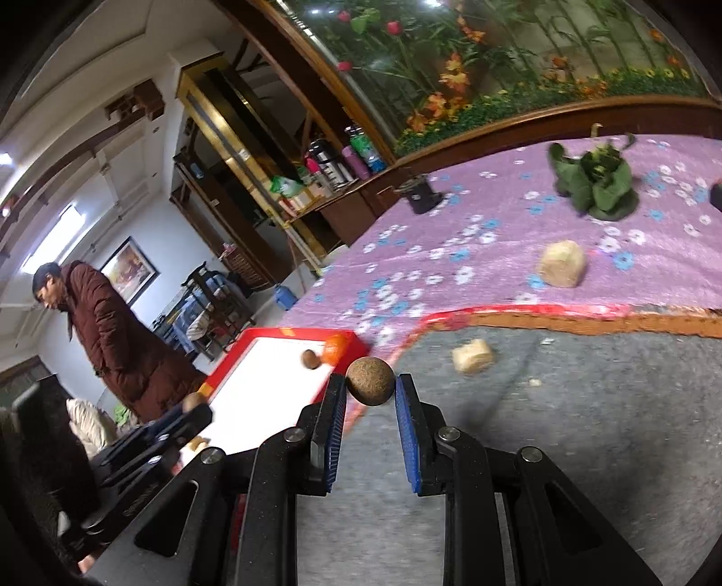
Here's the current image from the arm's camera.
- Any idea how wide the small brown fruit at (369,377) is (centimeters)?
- 2.3 centimeters.
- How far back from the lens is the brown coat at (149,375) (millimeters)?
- 775 millimeters.
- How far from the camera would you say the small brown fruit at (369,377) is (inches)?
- 4.6 inches.
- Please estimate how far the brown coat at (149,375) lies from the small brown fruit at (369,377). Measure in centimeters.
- 106.9 centimeters.
